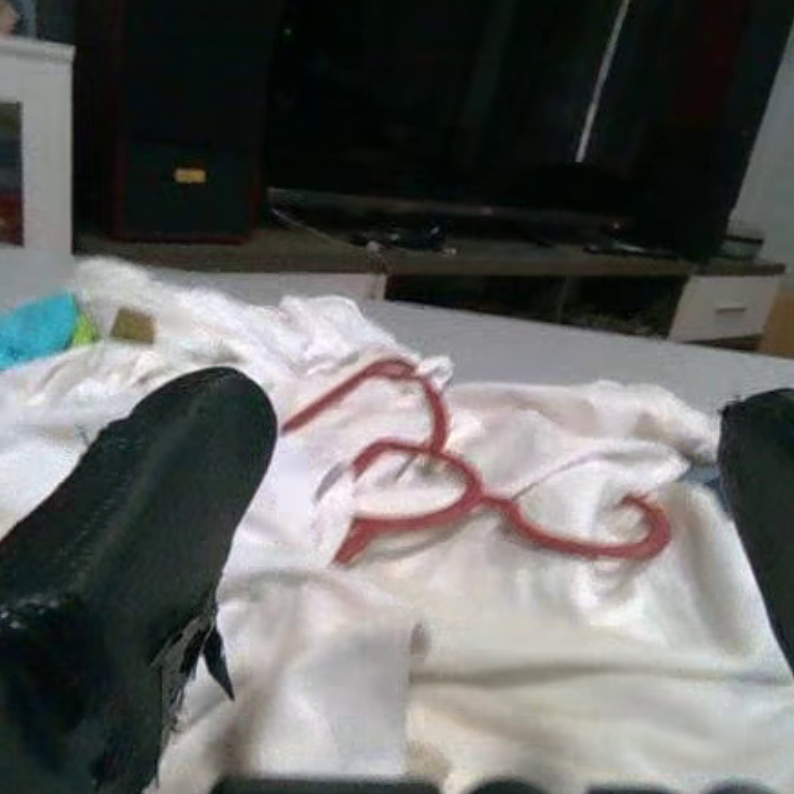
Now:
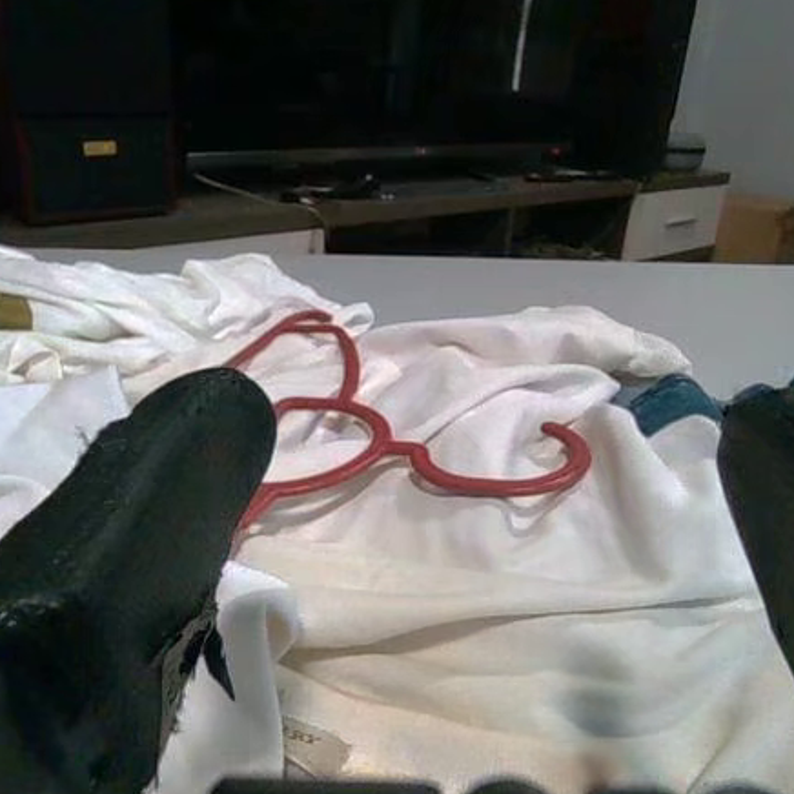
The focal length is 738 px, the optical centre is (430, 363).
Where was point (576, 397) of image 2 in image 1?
[653, 473]
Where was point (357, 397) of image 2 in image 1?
[447, 448]
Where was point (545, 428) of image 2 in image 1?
[628, 499]
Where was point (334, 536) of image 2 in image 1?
[426, 574]
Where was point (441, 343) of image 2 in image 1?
[522, 405]
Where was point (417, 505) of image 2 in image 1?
[507, 555]
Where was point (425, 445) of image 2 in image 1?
[514, 500]
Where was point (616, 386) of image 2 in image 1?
[687, 467]
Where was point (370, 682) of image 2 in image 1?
[468, 710]
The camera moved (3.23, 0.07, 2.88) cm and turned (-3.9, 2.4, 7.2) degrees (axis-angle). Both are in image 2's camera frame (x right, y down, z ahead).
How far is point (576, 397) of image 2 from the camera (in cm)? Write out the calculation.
In image 1: (653, 473)
Lens distortion: small
Corrected for the turn = (653, 473) rotated by (3.9, -2.4, -7.2) degrees = (627, 395)
Parallax in x = 627 - 576 = 51 px
Pixels from centre = 627 - 430 = 197 px
Depth = (focal length * move right - pixels from centre * move ahead) / parallax = (738 * 3.23 - 197 * 2.88) / 51 = (2383.74 - 567.36) / 51 = 1816.38 / 51 = 35.6 cm
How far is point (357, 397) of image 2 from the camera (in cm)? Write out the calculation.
In image 1: (447, 448)
Lens distortion: small
Corrected for the turn = (447, 448) rotated by (3.9, -2.4, -7.2) degrees = (423, 397)
Parallax in x = 423 - 357 = 66 px
Pixels from centre = 423 - 430 = -7 px
Depth = (focal length * move right - pixels from centre * move ahead) / parallax = (738 * 3.23 - (-7) * 2.88) / 66 = (2383.74 - (-20.16)) / 66 = 2403.9 / 66 = 36.4 cm
